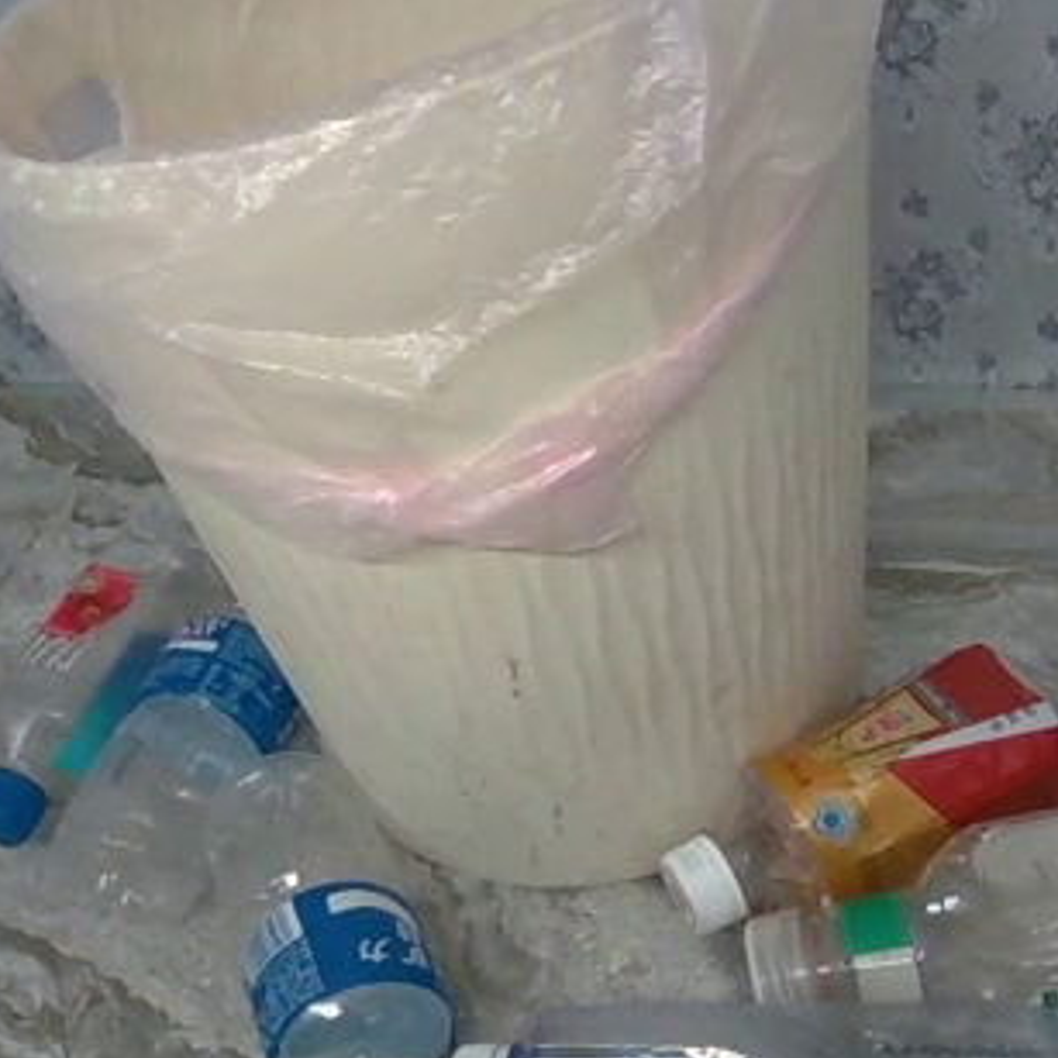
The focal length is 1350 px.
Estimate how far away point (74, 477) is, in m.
0.81
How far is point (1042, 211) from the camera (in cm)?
58.2
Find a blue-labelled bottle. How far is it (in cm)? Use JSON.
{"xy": [353, 1014], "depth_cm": 42.1}
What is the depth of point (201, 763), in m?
0.54
